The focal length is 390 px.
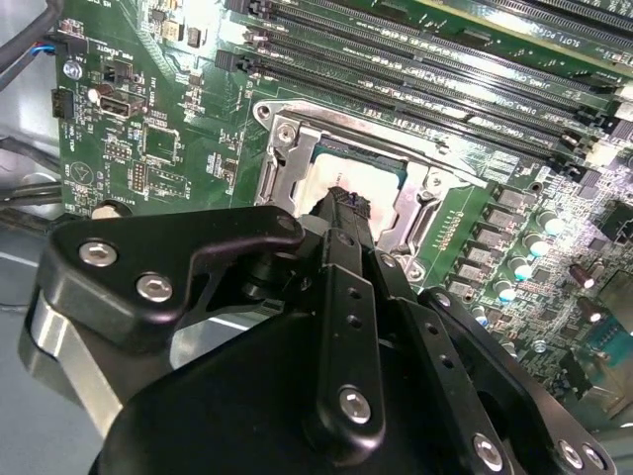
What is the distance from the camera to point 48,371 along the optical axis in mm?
75

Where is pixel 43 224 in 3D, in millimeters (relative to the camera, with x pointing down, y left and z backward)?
(-7, 164, -235)

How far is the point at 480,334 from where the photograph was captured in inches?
4.26

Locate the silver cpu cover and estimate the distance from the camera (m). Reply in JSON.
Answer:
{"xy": [285, 163], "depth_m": 0.181}

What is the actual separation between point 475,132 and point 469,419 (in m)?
0.13

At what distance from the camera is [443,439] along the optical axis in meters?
0.07

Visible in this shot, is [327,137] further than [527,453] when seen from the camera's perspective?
Yes

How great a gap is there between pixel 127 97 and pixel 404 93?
4.70 inches

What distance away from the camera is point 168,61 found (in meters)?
0.17

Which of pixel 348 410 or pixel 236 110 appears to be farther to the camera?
pixel 236 110

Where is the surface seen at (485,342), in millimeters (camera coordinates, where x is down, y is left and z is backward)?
(29, -46, -105)

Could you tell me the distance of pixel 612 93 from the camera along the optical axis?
0.478 feet

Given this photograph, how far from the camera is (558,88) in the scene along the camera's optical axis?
0.15 meters

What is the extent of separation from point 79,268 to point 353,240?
0.260 ft

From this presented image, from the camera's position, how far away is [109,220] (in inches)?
3.04

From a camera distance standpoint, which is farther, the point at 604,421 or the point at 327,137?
the point at 604,421

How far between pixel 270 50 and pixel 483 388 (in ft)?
0.46

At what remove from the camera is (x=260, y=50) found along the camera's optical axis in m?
0.16
